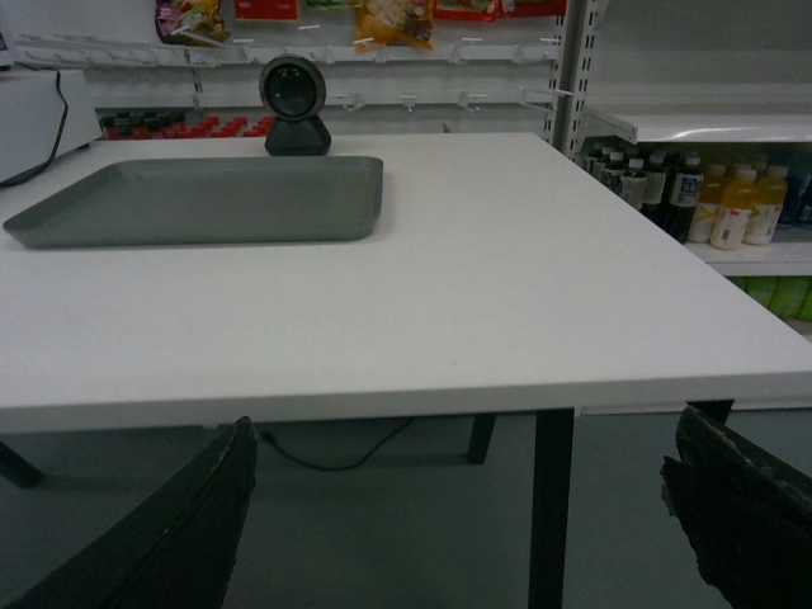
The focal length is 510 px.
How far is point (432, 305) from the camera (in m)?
0.373
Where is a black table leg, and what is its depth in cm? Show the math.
Location: (550, 508)
Edge pixels: (531, 507), (568, 509)
Span in pixels = √((568 − 531)² + (509 − 507)²) = 37 px
Actual span ≈ 4.1 cm
Distance from the camera = focal length × actual span ÷ span in pixels = 510 × 4.1 ÷ 37 = 56.5 cm
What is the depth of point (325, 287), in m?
0.399
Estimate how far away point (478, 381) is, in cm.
29.5
